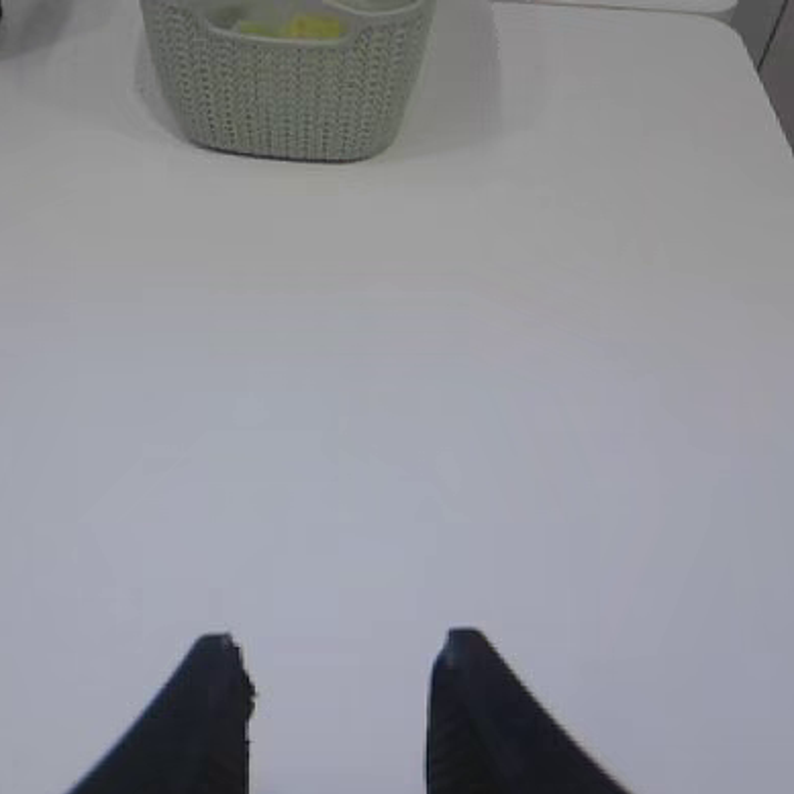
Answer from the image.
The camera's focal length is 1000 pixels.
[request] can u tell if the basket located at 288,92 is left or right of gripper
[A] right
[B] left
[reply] B
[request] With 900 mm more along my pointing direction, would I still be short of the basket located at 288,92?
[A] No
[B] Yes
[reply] A
